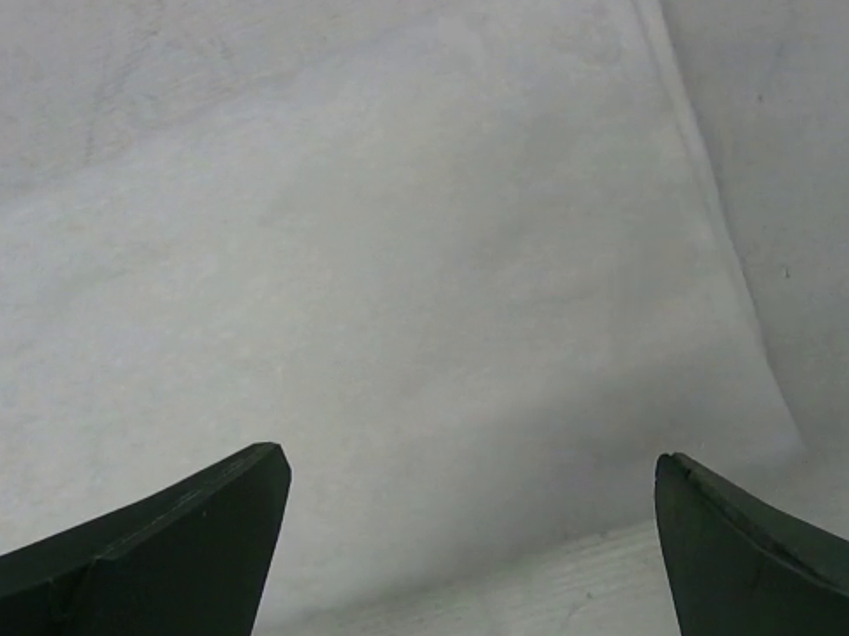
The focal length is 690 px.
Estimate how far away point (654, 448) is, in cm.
28.1
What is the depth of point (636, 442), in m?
0.282
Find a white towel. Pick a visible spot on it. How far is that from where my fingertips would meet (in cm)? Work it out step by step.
Where the fingertips would meet: pixel (467, 466), depth ~ 14.9 cm
White towel: pixel (434, 264), depth ~ 28.6 cm
Forward = object depth - fingertip depth = 28.6 - 14.9 = 13.7 cm
Right of the fingertips ~ -1.9 cm
Down from the fingertips ~ -6.8 cm
Straight-line distance = sqrt(forward**2 + right**2 + down**2) = sqrt(13.7**2 + (-1.9)**2 + (-6.8)**2) = 15.4 cm
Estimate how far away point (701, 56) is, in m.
0.268
